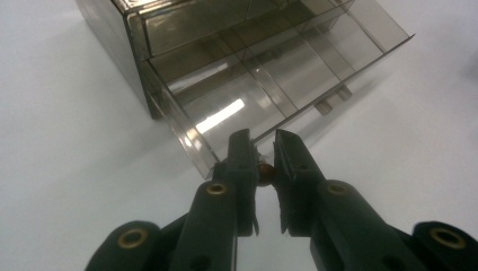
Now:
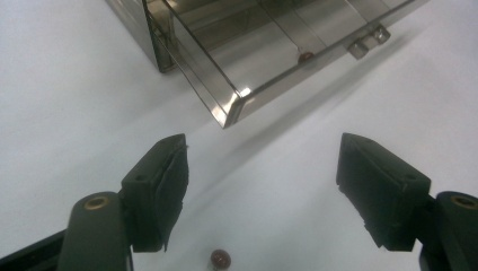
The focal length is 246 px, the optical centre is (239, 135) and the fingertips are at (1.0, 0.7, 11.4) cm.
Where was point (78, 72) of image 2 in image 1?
[79, 119]
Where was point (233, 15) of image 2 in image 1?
[217, 72]
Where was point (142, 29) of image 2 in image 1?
[137, 85]
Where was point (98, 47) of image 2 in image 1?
[97, 94]
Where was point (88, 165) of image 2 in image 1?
[87, 206]
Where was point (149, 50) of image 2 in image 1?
[142, 99]
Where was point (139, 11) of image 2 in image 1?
[134, 74]
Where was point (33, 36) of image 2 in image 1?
[39, 84]
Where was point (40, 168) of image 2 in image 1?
[43, 210]
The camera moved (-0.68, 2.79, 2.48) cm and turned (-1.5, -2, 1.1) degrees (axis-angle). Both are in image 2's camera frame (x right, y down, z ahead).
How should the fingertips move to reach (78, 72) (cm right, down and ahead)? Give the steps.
Match in image 1: (79, 119)
Lens distortion: small
Without the rotation = (79, 119) rotated by (1.5, 2, -1.1) degrees = (90, 116)
Disparity in y = 116 - 72 = 44 px
Pixels from centre = 116 - 135 = -19 px
Depth = (focal length * move down - pixels from centre * move ahead) / disparity = (246 * 2.79 - (-19) * 2.48) / 44 = (686.34 - (-47.12)) / 44 = 733.46 / 44 = 16.7 cm
Right of the camera ≈ -11.1 cm
Down from the camera ≈ -4.3 cm
From the fingertips = (right, down, depth) - fingertips = (-11.1, -4.3, 16.7) - (1.0, 0.7, 11.4) = (-12.1, -5.0, 5.3) cm
Is that point where the fingertips would close? no
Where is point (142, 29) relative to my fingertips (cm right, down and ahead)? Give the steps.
Match in image 1: (137, 85)
Lens distortion: small
Without the rotation = (137, 85) rotated by (1.5, 2, -1.1) degrees = (145, 81)
Disparity in y = 81 - 29 = 52 px
Pixels from centre = 81 - 135 = -54 px
Depth = (focal length * move down - pixels from centre * move ahead) / disparity = (246 * 2.79 - (-54) * 2.48) / 52 = (686.34 - (-133.92)) / 52 = 820.26 / 52 = 15.8 cm
Right of the camera = (x - centre x) * depth / focal length = (142 - 239) * 15.8 / 246 = -6.2 cm
Down from the camera = (y - centre y) * depth / focal length = (29 - 135) * 15.8 / 246 = -6.8 cm
From the fingertips = (right, down, depth) - fingertips = (-6.2, -6.8, 15.8) - (1.0, 0.7, 11.4) = (-7.2, -7.5, 4.4) cm
Is that point where the fingertips would close? no
